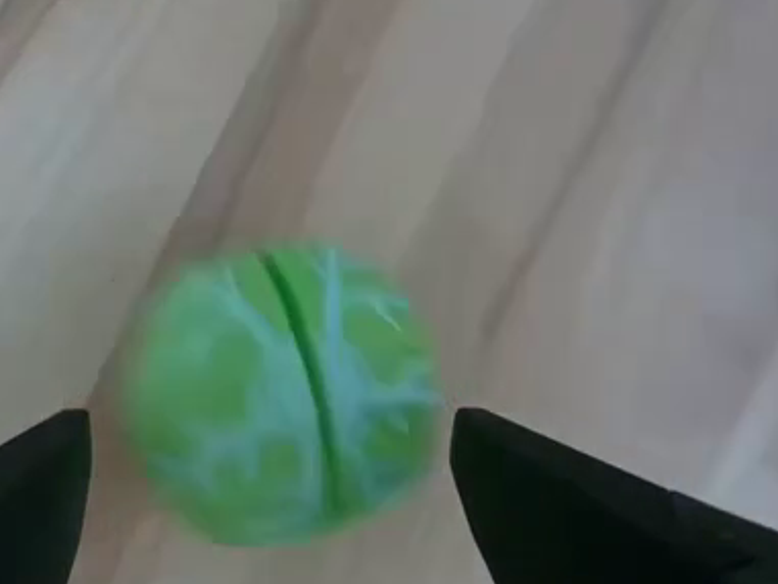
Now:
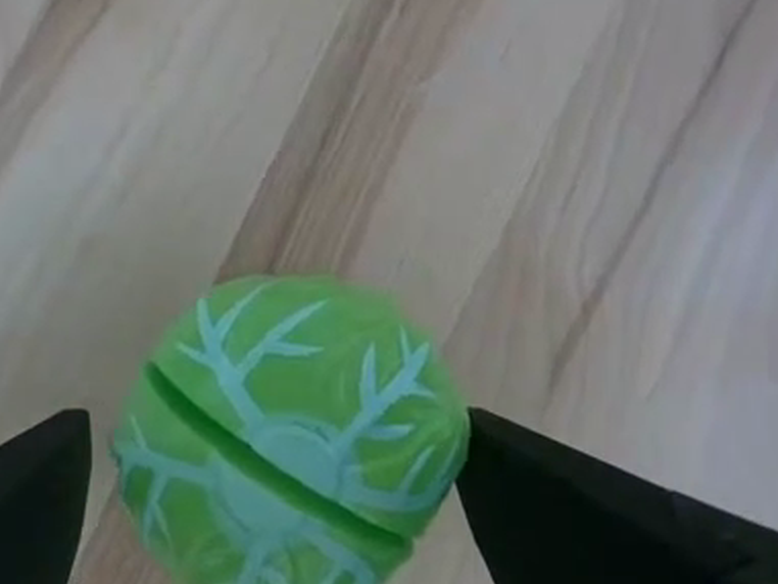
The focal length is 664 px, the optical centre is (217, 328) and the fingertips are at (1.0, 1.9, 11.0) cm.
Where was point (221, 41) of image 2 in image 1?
[174, 21]
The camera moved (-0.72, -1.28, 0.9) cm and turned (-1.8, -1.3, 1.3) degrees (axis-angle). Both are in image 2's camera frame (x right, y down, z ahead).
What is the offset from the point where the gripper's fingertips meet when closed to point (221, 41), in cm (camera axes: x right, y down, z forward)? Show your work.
In image 1: (174, 21)
Lens distortion: small
Without the rotation = (174, 21) rotated by (1.8, 1.3, -1.3) degrees = (181, -3)
Shift in y = -3 − 41 = -44 px
Pixels from centre = -3 − 328 = -331 px
Depth = (focal length × move down − pixels from centre × move ahead) ÷ shift = (664 × (-1.28) − (-331) × 0.9) ÷ (-44) = (-849.92 − (-297.9)) ÷ (-44) = -552.02 ÷ (-44) = 12.5 cm
Right of the camera = (x − centre x) × depth ÷ focal length = (221 − 217) × 12.5 ÷ 664 = 0.1 cm
Down from the camera = (y − centre y) × depth ÷ focal length = (41 − 328) × 12.5 ÷ 664 = -5.4 cm
From the fingertips = (right, down, depth) − fingertips = (0.1, -5.4, 12.5) − (1.0, 1.9, 11.0) = (-0.9, -7.3, 1.5) cm
Between the fingers? no
